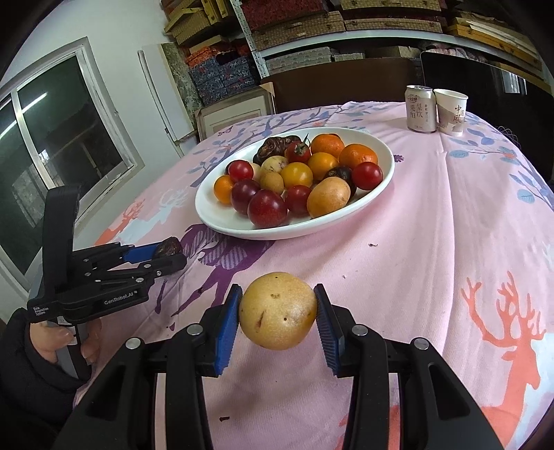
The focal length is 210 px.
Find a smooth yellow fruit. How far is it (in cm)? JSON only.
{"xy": [278, 311], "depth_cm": 9.5}
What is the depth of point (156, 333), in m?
0.170
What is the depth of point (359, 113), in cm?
43.4
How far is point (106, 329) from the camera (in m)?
0.187
